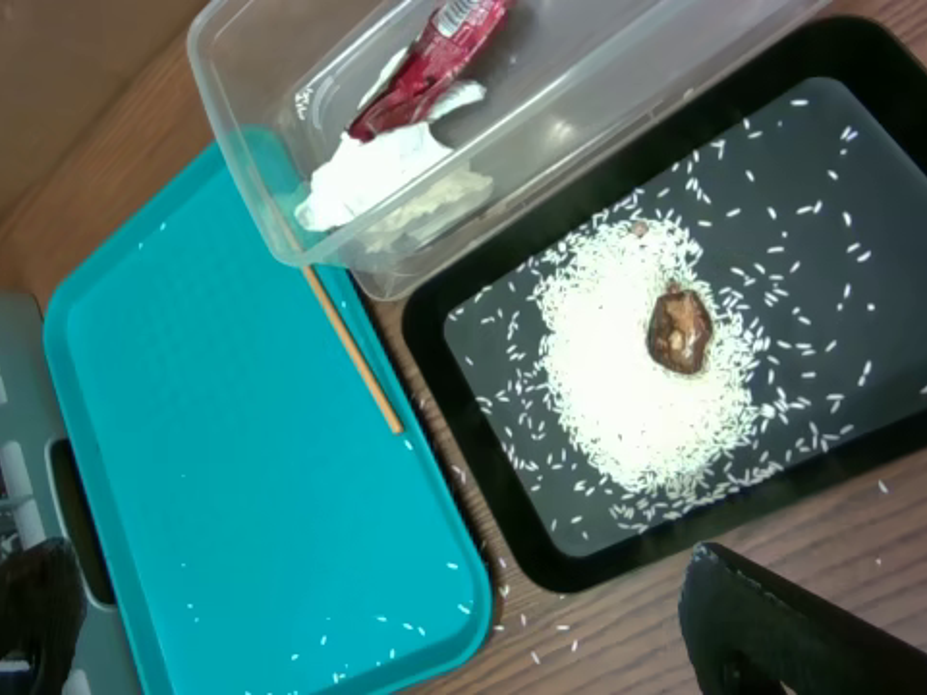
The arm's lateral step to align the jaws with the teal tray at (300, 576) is 5.6 cm left.
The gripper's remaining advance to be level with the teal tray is 25.7 cm.
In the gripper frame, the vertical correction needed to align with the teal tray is 25.6 cm down.
